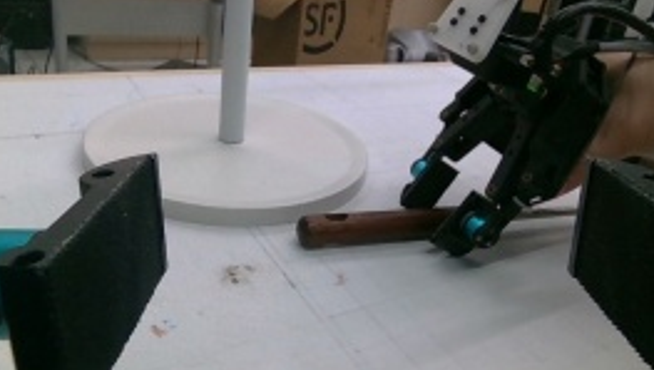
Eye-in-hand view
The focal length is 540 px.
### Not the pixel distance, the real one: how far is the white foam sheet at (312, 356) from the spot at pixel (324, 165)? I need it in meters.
0.176

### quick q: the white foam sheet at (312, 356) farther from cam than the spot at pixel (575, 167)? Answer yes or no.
no

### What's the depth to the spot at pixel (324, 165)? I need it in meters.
0.395

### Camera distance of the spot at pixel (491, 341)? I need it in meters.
0.268

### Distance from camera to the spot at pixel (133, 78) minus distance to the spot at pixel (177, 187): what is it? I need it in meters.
0.208

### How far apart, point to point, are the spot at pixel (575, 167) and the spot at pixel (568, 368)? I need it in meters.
0.107

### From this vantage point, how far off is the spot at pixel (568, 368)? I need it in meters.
0.260

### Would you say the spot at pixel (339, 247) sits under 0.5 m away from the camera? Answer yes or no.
yes

